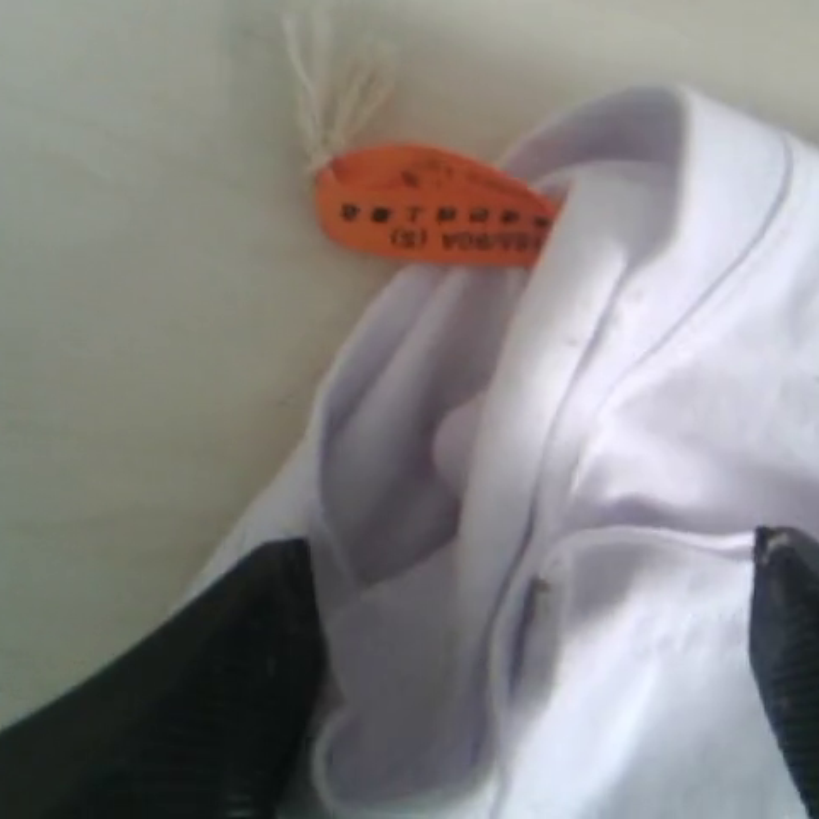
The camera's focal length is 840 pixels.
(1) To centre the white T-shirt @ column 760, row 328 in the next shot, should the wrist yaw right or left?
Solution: right
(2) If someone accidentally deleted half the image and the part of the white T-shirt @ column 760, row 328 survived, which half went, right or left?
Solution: left
